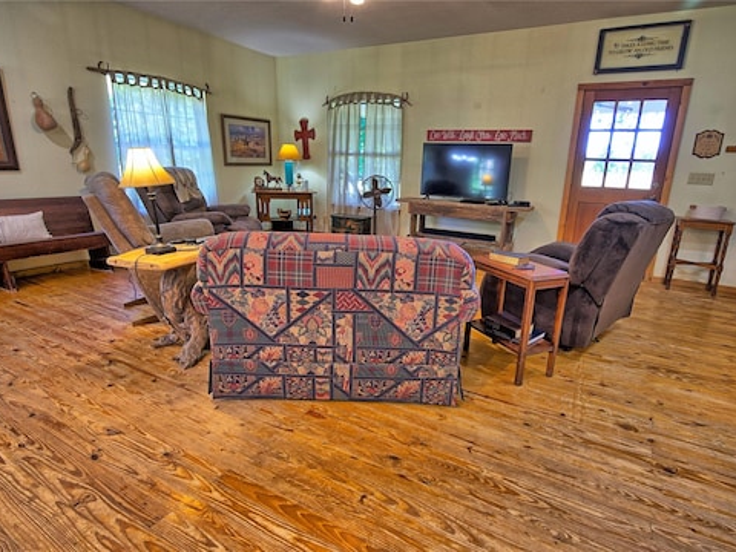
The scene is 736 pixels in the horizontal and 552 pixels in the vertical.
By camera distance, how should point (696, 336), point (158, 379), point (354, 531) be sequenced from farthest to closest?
point (696, 336)
point (158, 379)
point (354, 531)

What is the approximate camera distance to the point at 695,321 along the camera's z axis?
121 inches

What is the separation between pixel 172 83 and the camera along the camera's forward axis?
15.8 feet

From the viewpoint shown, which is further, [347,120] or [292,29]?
[347,120]

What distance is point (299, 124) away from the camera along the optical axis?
6.14m

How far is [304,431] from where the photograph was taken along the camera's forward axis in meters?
1.81

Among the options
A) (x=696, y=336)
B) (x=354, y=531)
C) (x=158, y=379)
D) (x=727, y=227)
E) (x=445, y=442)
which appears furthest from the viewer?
(x=727, y=227)

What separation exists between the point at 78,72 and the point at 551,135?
4.80m

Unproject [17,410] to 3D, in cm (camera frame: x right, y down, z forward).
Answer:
(-160, 62, 200)

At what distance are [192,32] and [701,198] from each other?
583 cm

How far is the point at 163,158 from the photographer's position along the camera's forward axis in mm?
4859

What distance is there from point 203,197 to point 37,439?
3449 millimetres

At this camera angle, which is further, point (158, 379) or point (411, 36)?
point (411, 36)

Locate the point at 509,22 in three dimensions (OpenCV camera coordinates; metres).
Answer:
(1.49, -2.64, 4.17)

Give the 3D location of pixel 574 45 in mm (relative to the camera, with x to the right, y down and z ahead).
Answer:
(2147, -2395, 4105)

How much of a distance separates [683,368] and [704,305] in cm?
158

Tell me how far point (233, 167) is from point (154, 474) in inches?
193

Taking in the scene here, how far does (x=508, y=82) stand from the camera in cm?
452

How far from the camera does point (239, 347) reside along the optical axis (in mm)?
1911

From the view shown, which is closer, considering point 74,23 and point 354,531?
point 354,531

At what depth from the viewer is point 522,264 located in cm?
219

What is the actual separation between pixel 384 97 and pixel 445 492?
4.91m

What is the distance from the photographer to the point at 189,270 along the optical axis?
2540 millimetres
